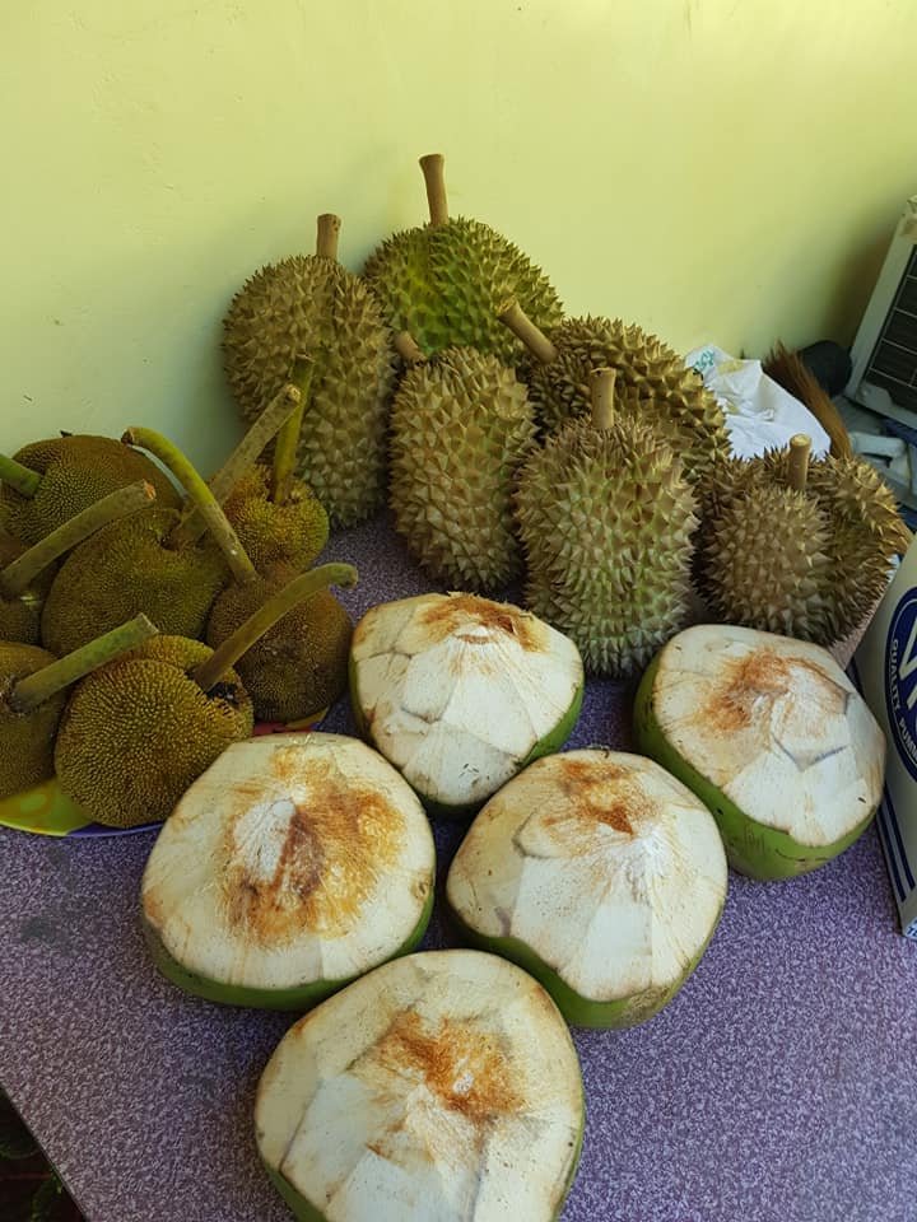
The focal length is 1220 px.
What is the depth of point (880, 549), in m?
0.994
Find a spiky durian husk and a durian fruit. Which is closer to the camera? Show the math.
Spiky durian husk: at (338, 373), depth ≈ 107.6 cm
Durian fruit: at (608, 535), depth ≈ 96.2 cm
Compare the depths: 96.2 < 107.6
Closer: durian fruit
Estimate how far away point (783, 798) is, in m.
0.846
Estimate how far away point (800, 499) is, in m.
0.985
